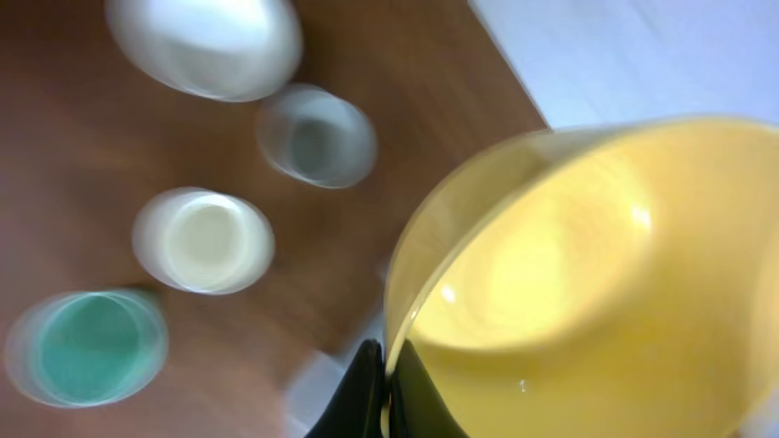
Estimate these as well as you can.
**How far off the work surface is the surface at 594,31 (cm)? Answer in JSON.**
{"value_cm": 11.7}

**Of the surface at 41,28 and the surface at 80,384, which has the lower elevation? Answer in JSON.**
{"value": "surface at 41,28"}

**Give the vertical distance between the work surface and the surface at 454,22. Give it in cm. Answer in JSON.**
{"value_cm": 0.0}

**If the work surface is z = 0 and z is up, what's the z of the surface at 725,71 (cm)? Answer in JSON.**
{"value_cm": 20.7}

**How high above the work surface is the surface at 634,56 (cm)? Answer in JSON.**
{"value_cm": 14.3}

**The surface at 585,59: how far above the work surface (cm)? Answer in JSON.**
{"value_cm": 9.3}

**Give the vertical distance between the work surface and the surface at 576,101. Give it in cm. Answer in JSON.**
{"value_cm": 5.6}

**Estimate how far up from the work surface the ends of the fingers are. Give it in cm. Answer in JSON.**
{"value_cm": 32.2}

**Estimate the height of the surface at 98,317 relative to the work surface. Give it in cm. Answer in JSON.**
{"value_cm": 4.4}

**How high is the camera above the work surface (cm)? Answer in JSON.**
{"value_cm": 40.9}

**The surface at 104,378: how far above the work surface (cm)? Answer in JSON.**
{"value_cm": 6.4}

